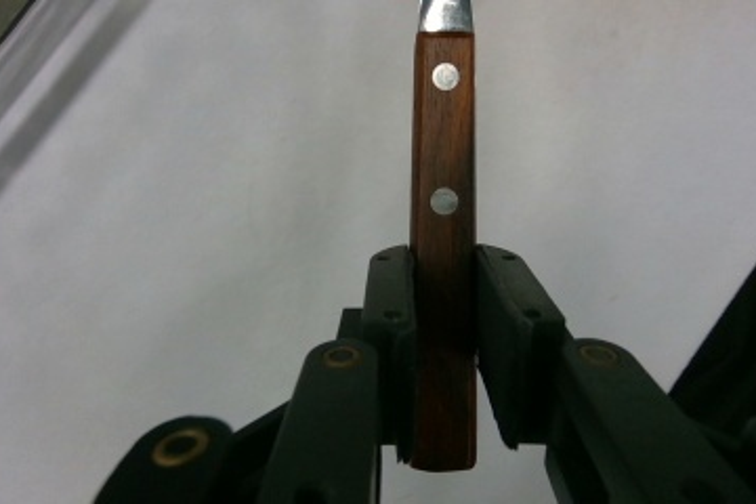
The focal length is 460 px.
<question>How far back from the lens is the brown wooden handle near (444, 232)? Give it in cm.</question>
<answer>It's about 8.8 cm away.</answer>
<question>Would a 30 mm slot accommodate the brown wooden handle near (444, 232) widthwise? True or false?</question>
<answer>true</answer>
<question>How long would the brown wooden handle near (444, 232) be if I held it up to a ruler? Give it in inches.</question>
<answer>Roughly 3.3 in.</answer>
